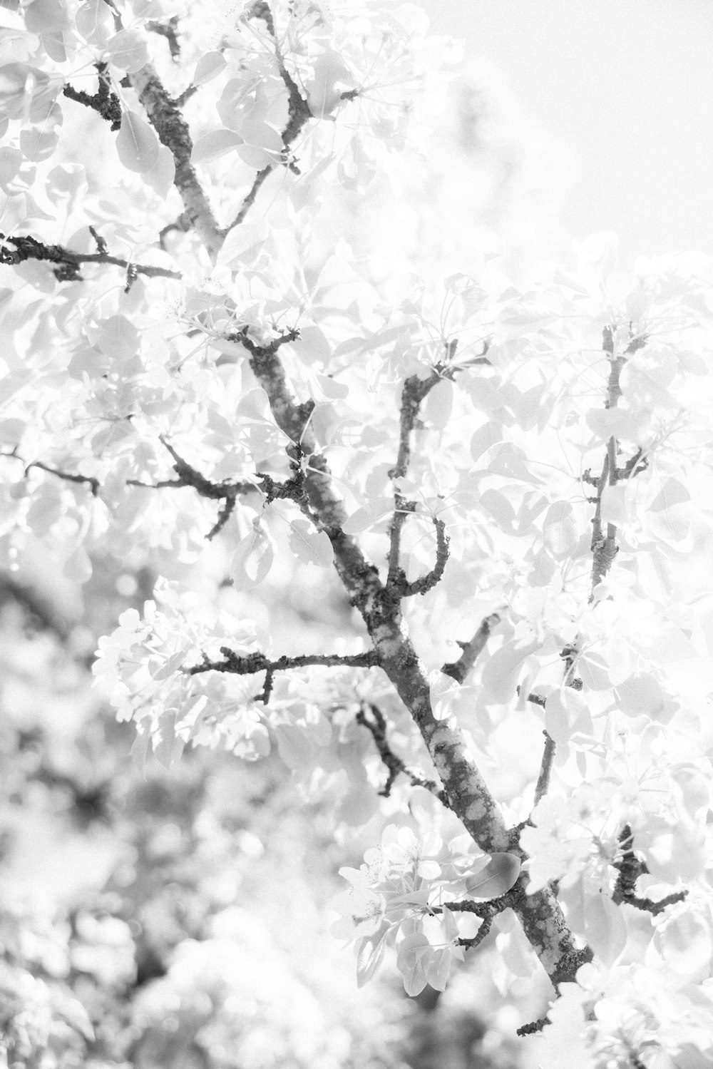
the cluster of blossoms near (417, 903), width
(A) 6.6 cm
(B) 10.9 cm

B

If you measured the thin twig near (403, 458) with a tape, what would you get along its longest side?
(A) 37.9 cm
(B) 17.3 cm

B

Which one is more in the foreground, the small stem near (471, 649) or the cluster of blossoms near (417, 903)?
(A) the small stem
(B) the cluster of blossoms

B

